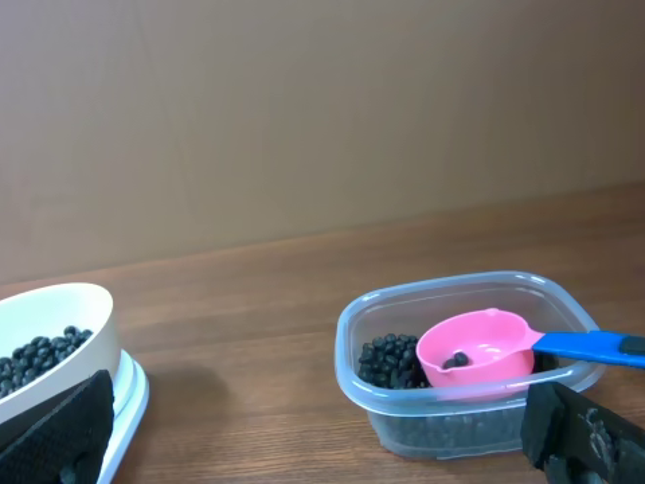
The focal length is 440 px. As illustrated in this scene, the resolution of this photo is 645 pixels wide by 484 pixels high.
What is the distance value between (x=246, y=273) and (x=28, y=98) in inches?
14.45

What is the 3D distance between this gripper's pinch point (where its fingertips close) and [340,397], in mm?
265

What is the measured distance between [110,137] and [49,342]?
0.32 meters

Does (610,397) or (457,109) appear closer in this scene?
(610,397)

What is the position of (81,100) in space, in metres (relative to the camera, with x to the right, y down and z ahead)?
(-0.315, -0.186, 0.567)

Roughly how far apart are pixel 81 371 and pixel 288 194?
37.9cm

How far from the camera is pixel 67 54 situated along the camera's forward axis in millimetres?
544

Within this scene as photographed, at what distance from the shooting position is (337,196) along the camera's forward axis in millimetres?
617

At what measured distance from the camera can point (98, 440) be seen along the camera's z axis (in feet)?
0.29

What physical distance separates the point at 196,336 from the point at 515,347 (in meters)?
0.31

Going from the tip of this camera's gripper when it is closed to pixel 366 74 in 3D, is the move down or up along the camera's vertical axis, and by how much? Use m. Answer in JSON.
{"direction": "up", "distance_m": 0.244}

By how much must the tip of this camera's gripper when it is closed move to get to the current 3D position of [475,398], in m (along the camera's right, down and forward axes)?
(0.083, 0.050, 0.141)

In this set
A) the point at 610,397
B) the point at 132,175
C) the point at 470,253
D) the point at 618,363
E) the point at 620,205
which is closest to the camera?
the point at 618,363

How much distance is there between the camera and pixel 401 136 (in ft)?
1.89

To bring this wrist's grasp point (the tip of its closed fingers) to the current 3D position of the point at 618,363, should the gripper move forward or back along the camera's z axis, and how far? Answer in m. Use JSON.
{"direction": "forward", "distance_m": 0.123}

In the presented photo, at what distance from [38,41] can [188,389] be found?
1.547ft

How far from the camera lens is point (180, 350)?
1.445 ft

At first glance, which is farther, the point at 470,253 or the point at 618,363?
the point at 470,253

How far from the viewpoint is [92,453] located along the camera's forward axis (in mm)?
86

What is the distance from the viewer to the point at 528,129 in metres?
0.57

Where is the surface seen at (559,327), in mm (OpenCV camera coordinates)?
(159, 57, 289)

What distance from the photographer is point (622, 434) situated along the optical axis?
68 mm

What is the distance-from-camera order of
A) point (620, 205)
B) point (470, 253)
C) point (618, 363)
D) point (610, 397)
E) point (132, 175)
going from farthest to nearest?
point (132, 175) > point (620, 205) > point (470, 253) > point (610, 397) > point (618, 363)

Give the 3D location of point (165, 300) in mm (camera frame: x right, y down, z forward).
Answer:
(-193, 72, 539)

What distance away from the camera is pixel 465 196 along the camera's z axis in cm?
61.1

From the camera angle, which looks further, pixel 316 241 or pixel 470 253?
pixel 316 241
